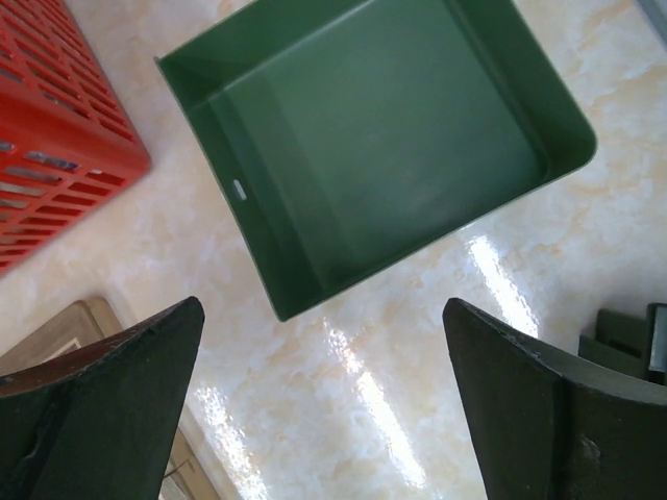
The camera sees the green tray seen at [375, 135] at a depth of two hundred ninety millimetres.
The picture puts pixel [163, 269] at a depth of three hundred sixteen millimetres.
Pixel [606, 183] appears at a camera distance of two hundred sixty-five millimetres.
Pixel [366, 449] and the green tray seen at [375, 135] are two hundred twenty-two millimetres apart.
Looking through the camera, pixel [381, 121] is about two hundred eighty-nine millimetres away.
